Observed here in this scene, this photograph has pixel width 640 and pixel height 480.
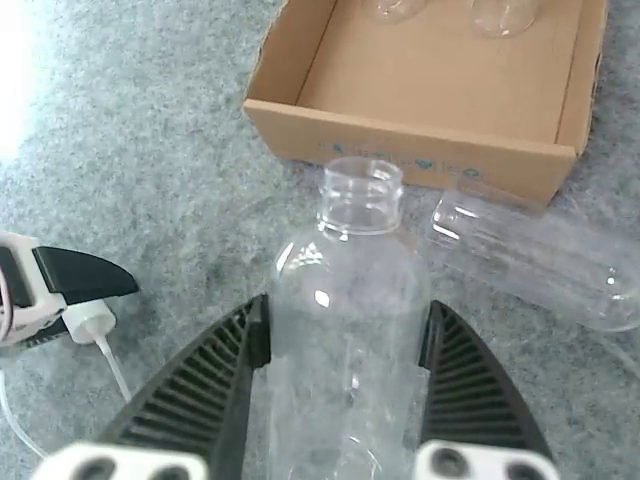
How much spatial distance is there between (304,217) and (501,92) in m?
0.133

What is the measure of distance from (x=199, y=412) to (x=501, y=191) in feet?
0.620

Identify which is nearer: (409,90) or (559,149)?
(559,149)

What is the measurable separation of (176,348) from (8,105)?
25.0 centimetres

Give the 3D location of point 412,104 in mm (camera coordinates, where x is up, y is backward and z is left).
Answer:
(81, -268, -49)

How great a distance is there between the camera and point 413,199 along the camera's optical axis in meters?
0.248

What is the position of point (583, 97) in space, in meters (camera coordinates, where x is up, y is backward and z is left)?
(0.065, -0.205, -0.115)

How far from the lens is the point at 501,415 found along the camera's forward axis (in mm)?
89

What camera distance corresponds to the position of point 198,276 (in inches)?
10.23

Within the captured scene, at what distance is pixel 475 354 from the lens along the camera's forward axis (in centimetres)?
10.7

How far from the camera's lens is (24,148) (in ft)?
1.068

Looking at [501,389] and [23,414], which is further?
[23,414]

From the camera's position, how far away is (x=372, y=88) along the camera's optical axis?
278 mm

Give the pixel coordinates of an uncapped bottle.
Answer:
(350,250)

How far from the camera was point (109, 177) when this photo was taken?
29.9 cm

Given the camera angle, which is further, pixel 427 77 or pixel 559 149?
pixel 427 77

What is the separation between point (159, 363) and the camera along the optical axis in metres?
0.248

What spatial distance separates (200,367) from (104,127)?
27.2cm
